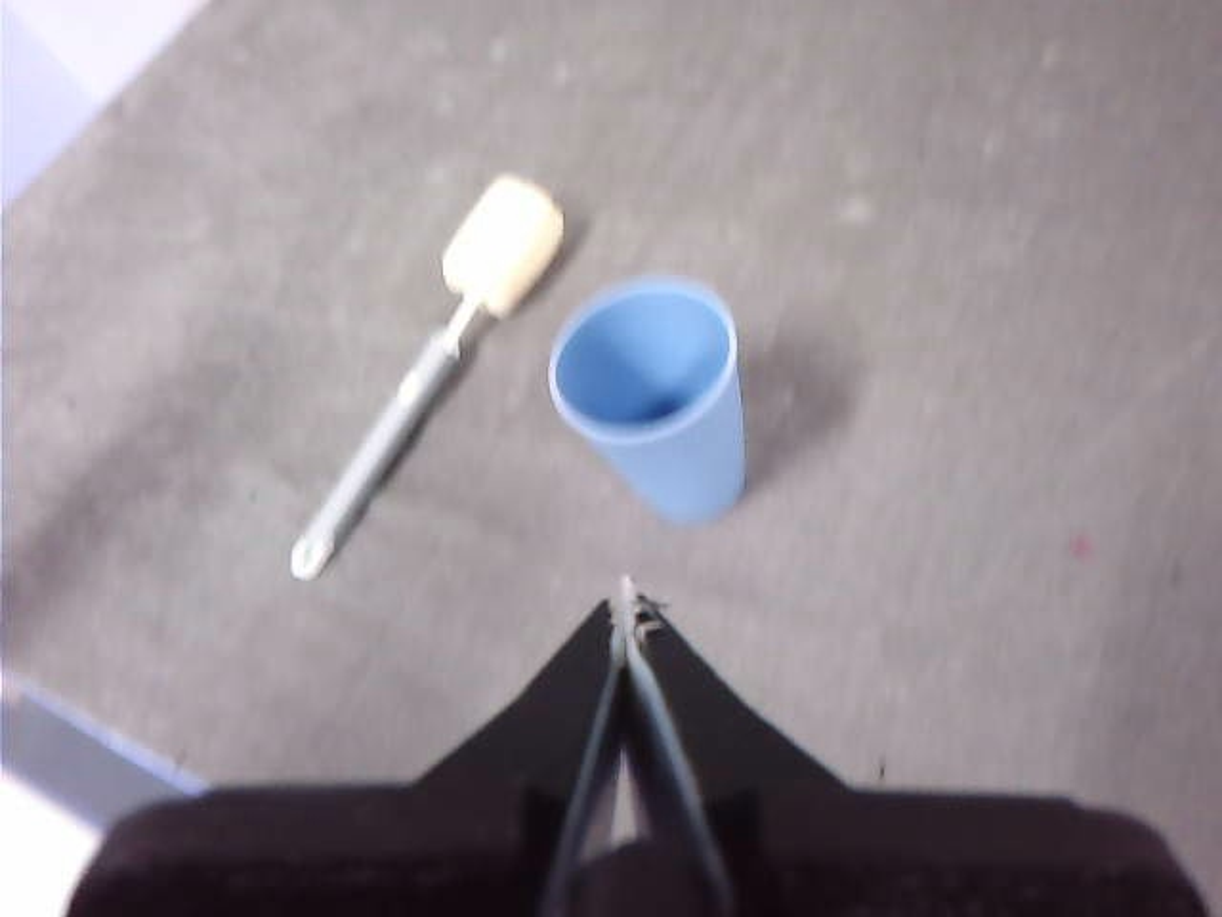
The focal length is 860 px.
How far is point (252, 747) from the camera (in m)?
0.440
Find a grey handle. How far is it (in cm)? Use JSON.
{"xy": [434, 363], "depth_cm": 51.9}
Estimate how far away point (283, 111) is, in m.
0.745
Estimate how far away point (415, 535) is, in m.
0.479
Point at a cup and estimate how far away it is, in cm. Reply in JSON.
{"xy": [642, 373], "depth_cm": 42.2}
